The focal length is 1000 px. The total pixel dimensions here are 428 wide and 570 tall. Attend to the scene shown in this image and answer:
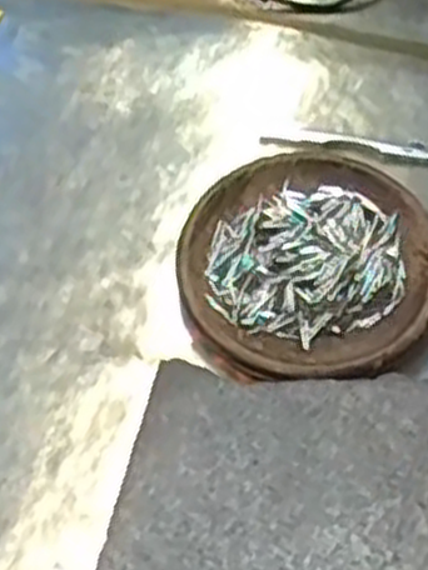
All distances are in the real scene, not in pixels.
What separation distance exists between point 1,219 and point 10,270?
2.8 centimetres

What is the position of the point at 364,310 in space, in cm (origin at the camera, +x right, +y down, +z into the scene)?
(6.5, 1.1, 42.7)

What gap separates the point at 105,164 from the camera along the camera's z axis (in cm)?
48.8

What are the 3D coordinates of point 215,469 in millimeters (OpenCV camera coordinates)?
(1, 63, 338)

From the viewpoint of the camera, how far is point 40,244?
46.5cm

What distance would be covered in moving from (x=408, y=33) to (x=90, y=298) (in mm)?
228

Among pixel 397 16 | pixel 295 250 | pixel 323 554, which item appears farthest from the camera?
pixel 397 16

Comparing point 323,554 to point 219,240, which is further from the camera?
point 219,240

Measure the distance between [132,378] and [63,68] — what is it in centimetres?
18.1

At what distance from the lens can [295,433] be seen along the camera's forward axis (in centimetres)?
34.4

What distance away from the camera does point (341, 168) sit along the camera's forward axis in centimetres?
46.4

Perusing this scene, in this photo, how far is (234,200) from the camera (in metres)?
0.458

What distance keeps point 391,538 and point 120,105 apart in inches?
10.71

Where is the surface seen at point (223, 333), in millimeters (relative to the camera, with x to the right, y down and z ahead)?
(4, 20, 419)

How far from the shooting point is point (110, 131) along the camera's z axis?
0.498m

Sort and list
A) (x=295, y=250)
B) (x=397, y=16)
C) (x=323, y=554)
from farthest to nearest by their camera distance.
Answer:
1. (x=397, y=16)
2. (x=295, y=250)
3. (x=323, y=554)

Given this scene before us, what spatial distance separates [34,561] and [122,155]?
204 millimetres

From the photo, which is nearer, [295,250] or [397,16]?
[295,250]

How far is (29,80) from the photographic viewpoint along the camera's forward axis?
51.4cm

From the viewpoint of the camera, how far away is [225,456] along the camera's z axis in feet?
1.118

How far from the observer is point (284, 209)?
0.458 metres

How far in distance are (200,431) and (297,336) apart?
0.090 m

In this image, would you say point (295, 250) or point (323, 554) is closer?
point (323, 554)
